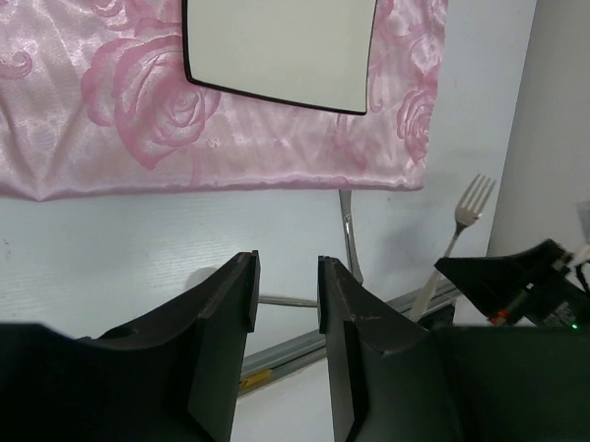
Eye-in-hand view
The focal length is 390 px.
How far is point 307,60 located from point 111,315 in cm? Digits only. 29.3
Camera-to-point 111,315 range in cm? Digits only. 33.0
Need depth of point 256,222 from the camera. In cm, please. Digits only. 40.4
Are the camera and point 534,320 separated by more than 60cm? no
quick check: point 440,312 or point 270,73 closer to cam? point 270,73
